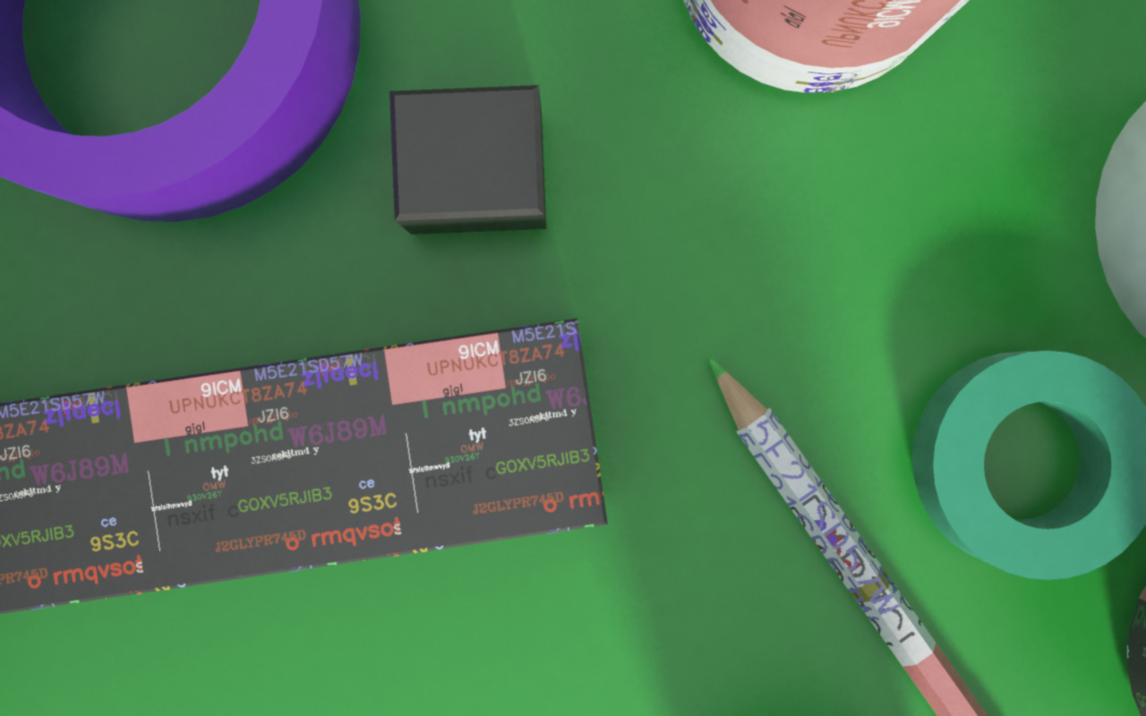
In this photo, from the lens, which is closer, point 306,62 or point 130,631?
point 306,62

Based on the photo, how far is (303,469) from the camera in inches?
11.36

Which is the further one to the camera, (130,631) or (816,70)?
(130,631)

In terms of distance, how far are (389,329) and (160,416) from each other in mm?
65

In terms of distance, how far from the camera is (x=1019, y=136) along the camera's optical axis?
0.328 m

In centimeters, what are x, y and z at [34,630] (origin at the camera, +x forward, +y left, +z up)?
(32.7, 14.3, -7.2)

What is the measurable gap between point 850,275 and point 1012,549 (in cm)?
8.1

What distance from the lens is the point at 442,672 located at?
327mm

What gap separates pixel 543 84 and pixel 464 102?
4.0cm

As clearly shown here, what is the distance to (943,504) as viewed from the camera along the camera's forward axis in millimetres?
308

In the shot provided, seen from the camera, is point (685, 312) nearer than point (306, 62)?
No

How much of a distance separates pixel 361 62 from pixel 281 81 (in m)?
0.052

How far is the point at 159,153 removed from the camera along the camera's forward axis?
0.279 m

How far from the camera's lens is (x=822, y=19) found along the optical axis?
259 mm

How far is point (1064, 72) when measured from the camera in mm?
328

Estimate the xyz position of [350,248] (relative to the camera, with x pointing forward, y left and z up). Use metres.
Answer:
(0.327, 0.059, 0.029)

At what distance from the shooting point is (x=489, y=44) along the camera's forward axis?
1.075ft

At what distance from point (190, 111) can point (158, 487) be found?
8.7 cm

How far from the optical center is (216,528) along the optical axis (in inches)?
11.36

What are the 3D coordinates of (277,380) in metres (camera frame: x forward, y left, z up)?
(0.289, 0.069, -0.005)

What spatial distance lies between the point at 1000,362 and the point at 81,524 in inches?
8.88
